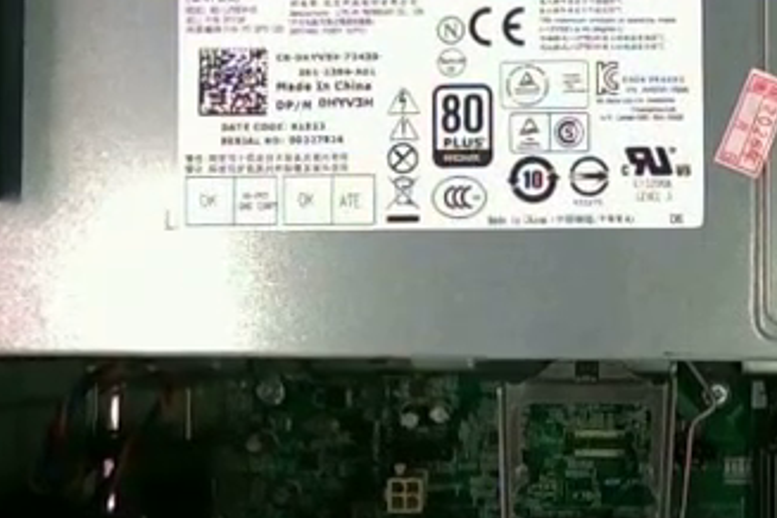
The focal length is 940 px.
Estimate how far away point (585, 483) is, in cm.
27.9
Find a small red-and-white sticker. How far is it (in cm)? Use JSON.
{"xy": [752, 124], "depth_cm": 13.8}
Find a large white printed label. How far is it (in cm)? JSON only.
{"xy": [452, 84], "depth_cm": 13.9}
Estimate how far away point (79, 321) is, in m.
0.139
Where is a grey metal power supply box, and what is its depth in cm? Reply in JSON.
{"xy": [407, 260], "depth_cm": 13.8}
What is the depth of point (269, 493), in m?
0.280
